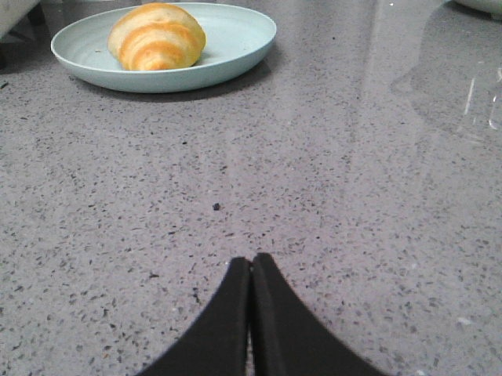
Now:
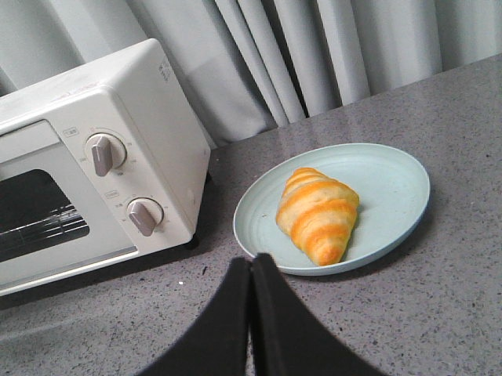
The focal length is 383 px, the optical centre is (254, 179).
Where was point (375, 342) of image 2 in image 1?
[184, 143]
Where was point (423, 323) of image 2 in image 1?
[238, 132]
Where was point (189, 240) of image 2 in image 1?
out of view
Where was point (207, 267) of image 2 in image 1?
[9, 84]
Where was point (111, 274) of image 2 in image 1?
out of view
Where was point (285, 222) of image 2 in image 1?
[116, 39]
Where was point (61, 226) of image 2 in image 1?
out of view
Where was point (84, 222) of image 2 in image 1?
out of view
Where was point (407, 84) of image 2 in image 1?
out of view
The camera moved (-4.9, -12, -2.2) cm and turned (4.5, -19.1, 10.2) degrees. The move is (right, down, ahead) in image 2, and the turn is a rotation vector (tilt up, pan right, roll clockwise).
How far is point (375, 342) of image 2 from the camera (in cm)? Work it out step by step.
Same point in image 1: (184, 143)
Lens distortion: small
Without the rotation = (184, 143) rotated by (-4.5, 19.1, -10.2) degrees = (310, 175)
Shift in y = 175 - 342 = -167 px
Pixels from centre = 175 - 179 = -4 px
Depth = (focal length · move down - pixels from centre · move ahead) / shift = (383 · (-12) - (-4) · (-2.2)) / (-167) = (-4596 - 8.8) / (-167) = -4604.8 / (-167) = 27.6 cm
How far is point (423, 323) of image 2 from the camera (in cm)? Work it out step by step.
Same point in image 1: (238, 132)
Lens distortion: small
Without the rotation = (238, 132) rotated by (-4.5, 19.1, -10.2) degrees = (362, 153)
Shift in y = 153 - 323 = -170 px
Pixels from centre = 153 - 179 = -26 px
Depth = (focal length · move down - pixels from centre · move ahead) / shift = (383 · (-12) - (-26) · (-2.2)) / (-170) = (-4596 - 57.2) / (-170) = -4653.2 / (-170) = 27.4 cm
